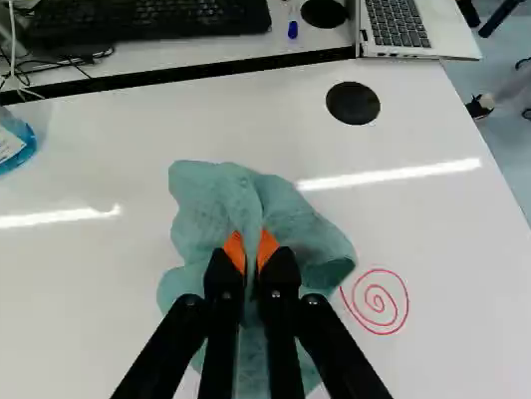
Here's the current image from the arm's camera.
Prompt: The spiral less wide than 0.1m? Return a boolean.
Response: true

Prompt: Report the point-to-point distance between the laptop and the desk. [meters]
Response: I'd say 0.371m.

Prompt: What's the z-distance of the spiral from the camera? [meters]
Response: 0.292m.

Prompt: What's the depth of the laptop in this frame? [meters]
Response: Close to 0.454m.

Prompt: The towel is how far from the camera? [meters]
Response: Approximately 0.168m.

